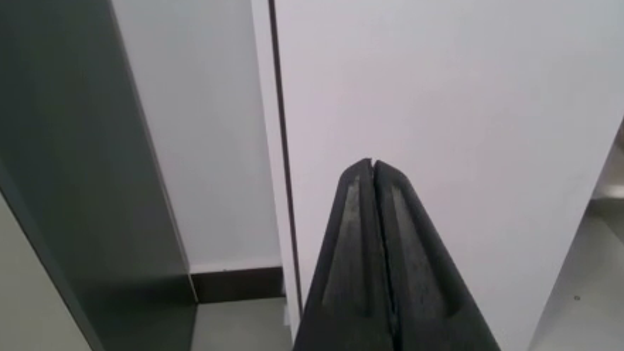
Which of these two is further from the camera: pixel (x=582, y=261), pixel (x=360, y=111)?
Pixel (x=582, y=261).
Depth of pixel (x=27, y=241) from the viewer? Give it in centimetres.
About 30.1 cm.
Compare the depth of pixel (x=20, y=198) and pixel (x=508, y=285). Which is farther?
Pixel (x=508, y=285).
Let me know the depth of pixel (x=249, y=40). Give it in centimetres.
About 47.8 cm.
